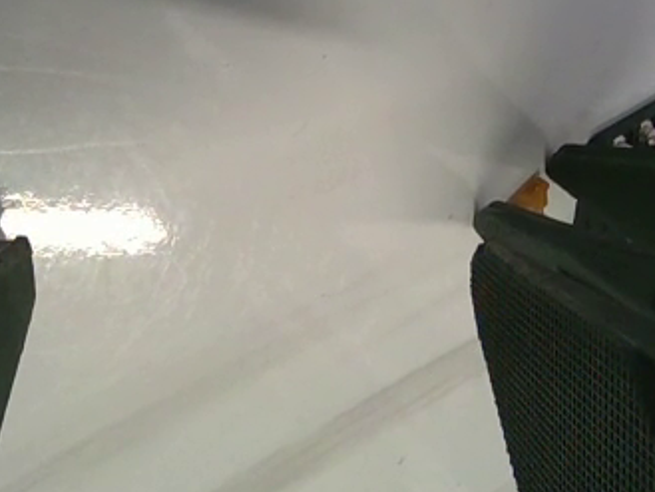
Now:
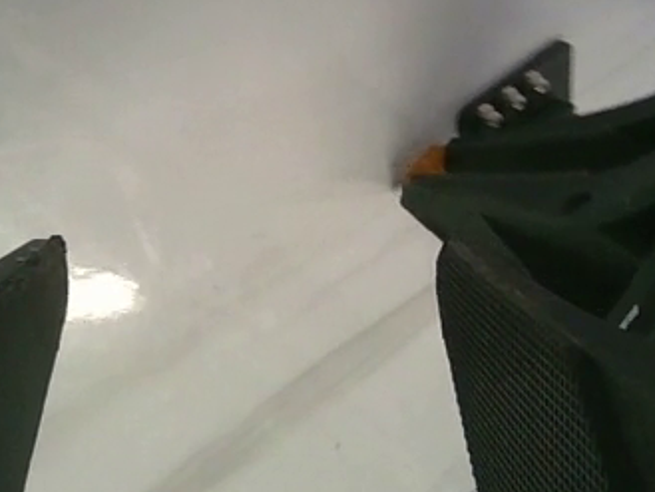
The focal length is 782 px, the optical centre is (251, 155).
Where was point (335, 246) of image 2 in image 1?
[429, 272]
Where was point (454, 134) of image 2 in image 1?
[565, 166]
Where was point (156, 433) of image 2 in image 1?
[232, 442]
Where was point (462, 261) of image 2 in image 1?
on the gripper
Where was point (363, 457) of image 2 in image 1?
[422, 472]
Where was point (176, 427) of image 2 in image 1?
[251, 438]
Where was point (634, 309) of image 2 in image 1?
out of view
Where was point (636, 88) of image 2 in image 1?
out of view
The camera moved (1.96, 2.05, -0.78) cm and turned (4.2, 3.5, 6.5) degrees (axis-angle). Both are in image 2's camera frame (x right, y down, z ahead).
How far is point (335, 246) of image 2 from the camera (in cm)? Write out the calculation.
In image 1: (429, 272)
Lens distortion: small
With the camera's turn undone = (429, 272) rotated by (-4.2, -3.5, -6.5) degrees = (397, 311)
Disparity in y = 311 - 246 = 65 px
Pixels from centre = 311 - 155 = 156 px
Depth = (focal length * move down - pixels from centre * move ahead) / disparity = (782 * 2.05 - 156 * (-0.78)) / 65 = (1603.1 - (-121.68)) / 65 = 1724.78 / 65 = 26.5 cm
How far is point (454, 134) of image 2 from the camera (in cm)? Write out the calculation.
In image 1: (565, 166)
Lens distortion: small
With the camera's turn undone = (565, 166) rotated by (-4.2, -3.5, -6.5) degrees = (514, 190)
Disparity in x = 514 - 454 = 60 px
Pixels from centre = 514 - 251 = 263 px
Depth = (focal length * move right - pixels from centre * move ahead) / disparity = (782 * 1.96 - 263 * (-0.78)) / 60 = (1532.72 - (-205.14)) / 60 = 1737.86 / 60 = 29.0 cm
